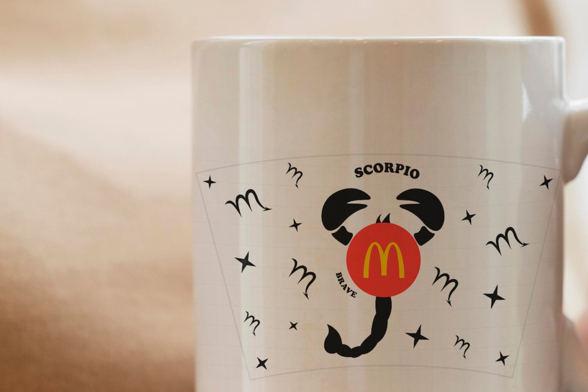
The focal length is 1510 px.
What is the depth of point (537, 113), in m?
0.340
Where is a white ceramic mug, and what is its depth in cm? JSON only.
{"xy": [387, 253], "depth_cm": 32.0}
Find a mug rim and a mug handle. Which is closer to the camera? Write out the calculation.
Mug rim: at (378, 40), depth ≈ 31.7 cm
Mug handle: at (573, 156), depth ≈ 35.9 cm
Depths: 31.7 < 35.9
Closer to the camera: mug rim
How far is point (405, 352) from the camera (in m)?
0.324
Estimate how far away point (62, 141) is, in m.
0.411
